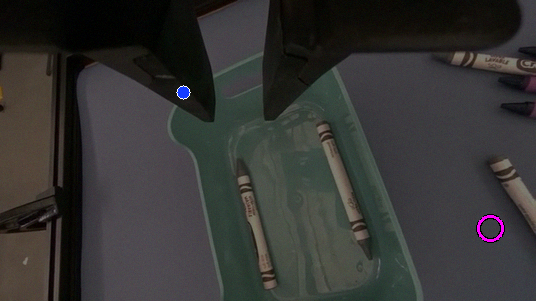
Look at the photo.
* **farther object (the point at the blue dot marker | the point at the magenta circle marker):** point at the magenta circle marker
